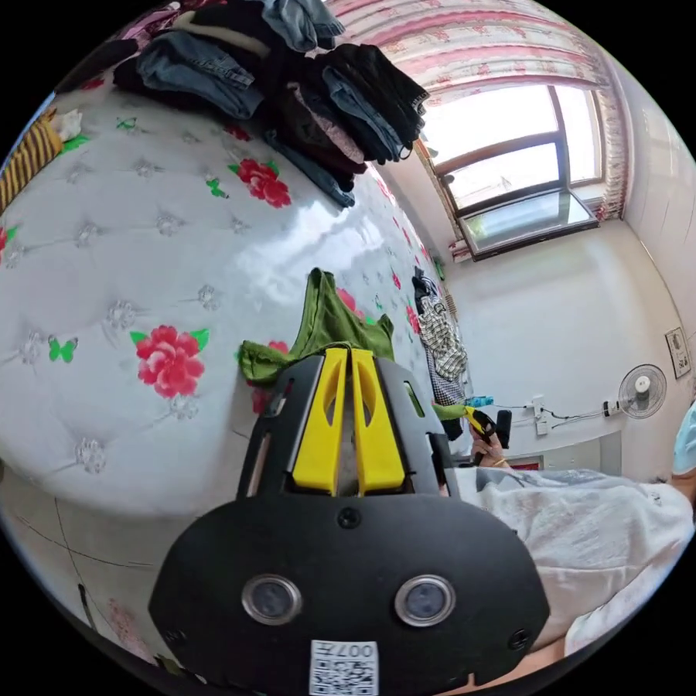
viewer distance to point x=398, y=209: 61.5 inches
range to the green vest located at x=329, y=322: 17.4 inches
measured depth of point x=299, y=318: 15.5 inches
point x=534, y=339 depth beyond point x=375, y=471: 62.3 inches
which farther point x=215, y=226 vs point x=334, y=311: Point x=334, y=311
